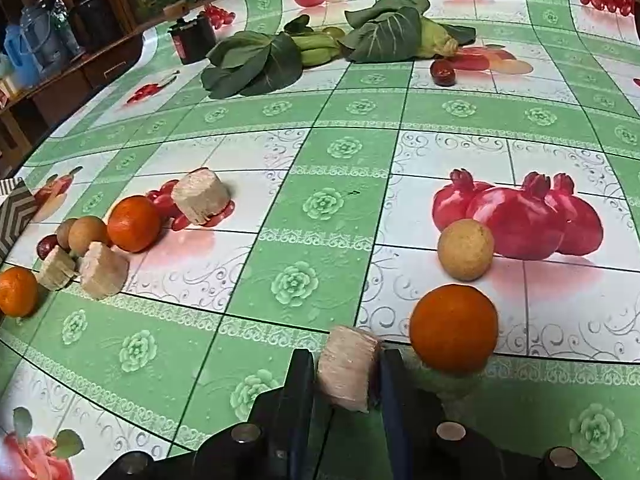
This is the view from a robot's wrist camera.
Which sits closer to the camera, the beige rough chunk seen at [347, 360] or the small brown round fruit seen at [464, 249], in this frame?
the beige rough chunk

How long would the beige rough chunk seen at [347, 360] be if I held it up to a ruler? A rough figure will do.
26mm

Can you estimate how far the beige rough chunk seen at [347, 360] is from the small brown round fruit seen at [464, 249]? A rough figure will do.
62mm

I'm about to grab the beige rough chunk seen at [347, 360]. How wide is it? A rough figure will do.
17mm

